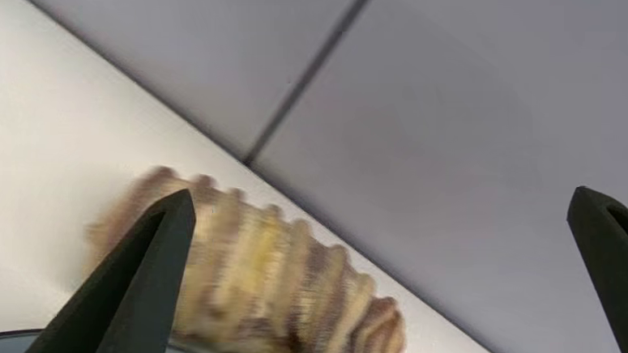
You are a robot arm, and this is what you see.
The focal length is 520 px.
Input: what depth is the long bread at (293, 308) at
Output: 21.5 centimetres
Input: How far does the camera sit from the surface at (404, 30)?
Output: 20.9 centimetres
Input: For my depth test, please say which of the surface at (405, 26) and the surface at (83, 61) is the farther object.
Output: The surface at (83, 61)
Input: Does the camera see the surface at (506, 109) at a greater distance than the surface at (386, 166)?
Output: No
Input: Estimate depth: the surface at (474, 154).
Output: 23.0 centimetres
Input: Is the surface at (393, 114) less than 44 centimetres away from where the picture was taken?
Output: Yes
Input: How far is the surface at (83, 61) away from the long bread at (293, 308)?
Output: 16.8 centimetres
